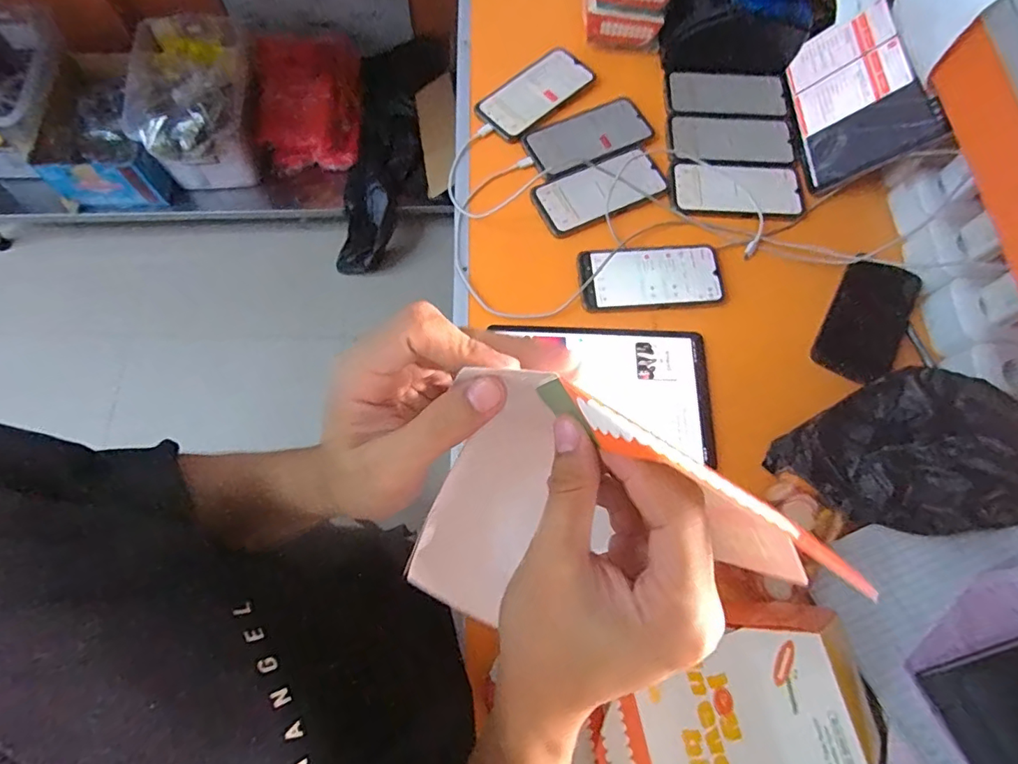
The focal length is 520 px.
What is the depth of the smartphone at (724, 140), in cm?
69.8
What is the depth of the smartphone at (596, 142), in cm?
70.0
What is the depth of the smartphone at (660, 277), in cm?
62.0
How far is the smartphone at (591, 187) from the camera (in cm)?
66.2
